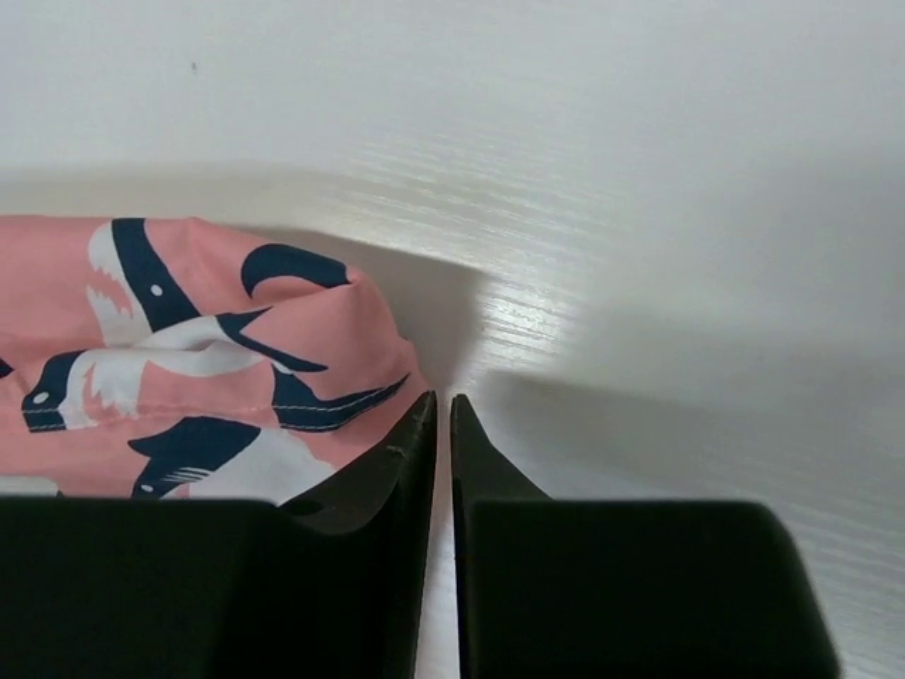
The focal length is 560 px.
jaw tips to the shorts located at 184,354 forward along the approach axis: 10mm.
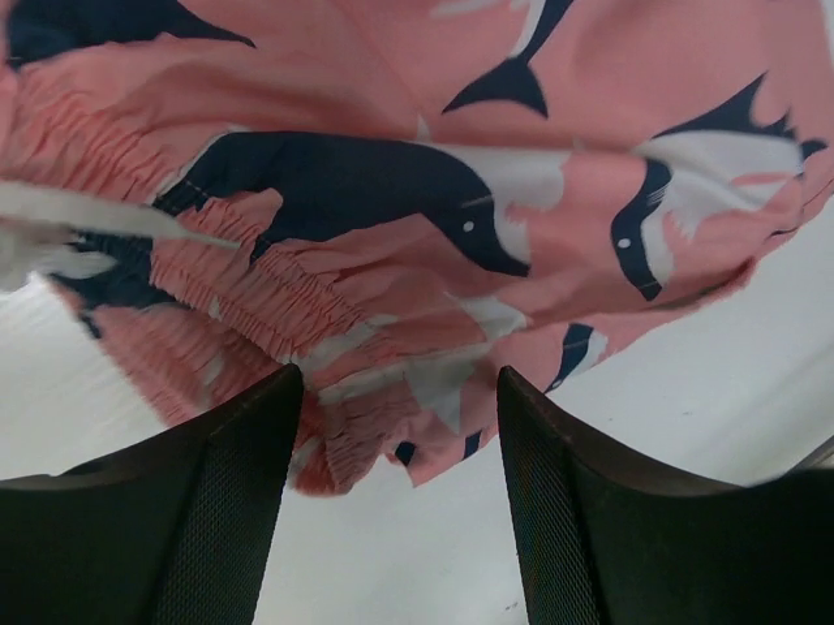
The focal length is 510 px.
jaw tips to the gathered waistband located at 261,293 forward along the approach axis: 15mm.
